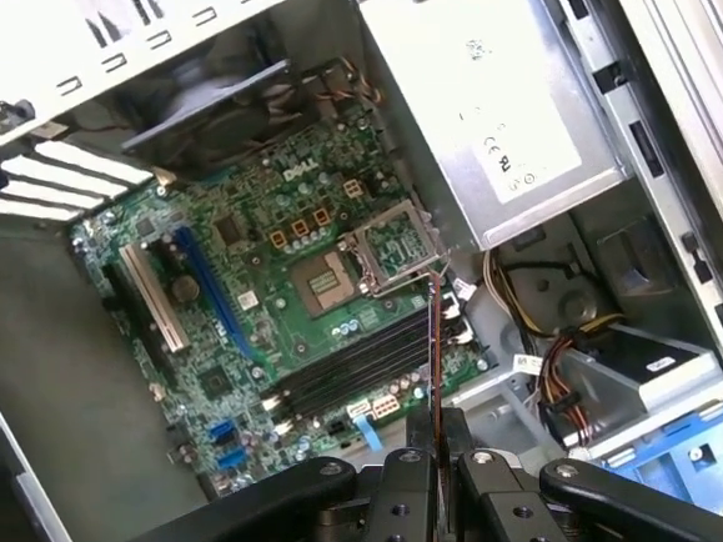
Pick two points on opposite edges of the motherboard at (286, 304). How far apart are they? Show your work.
Physical size ≈ 25.0 cm
Edge pixels: (143, 371), (436, 234)
Size in pixels = √((436 - 143)² + (371 - 234)²) = 323 px
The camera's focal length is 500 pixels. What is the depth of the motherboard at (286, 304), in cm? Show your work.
Depth = focal length × physical size / size in pixels = 500 × 25.0 / 323 = 38.7 cm
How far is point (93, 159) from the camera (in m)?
0.297
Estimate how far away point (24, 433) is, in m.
0.262
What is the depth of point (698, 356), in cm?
23.6
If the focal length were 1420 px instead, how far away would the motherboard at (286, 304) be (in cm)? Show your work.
Depth = focal length × physical size / size in pixels = 1420 × 25.0 / 323 = 109.9 cm
